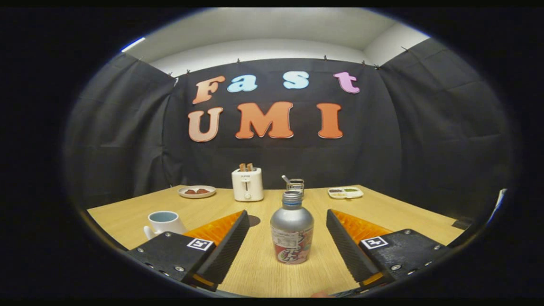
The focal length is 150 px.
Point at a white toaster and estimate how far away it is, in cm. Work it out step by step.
Pixel: (246, 184)
Edges: (232, 186), (262, 183)
Apparent size = √((262 − 232)² + (186 − 183)²) = 30 px
Actual size ≈ 13.0 cm
Distance from the camera = focal length × actual size / apparent size = 150 × 13.0 / 30 = 65.0 cm
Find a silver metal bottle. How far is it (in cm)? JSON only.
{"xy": [292, 233], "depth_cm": 20.1}
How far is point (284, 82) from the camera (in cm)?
89.5
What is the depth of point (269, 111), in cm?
90.3
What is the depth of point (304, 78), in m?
0.887
